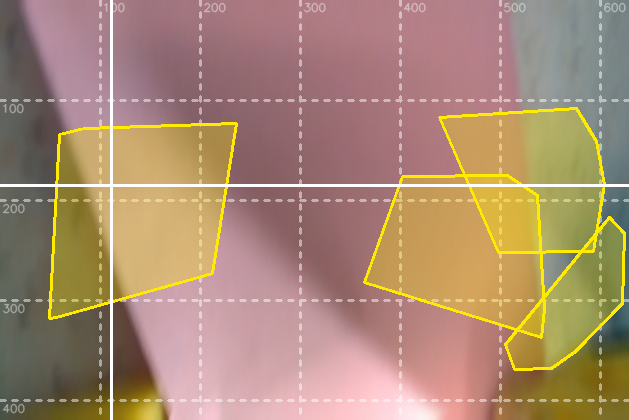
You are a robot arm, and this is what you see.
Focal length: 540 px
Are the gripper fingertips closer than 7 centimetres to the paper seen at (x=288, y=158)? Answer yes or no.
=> yes
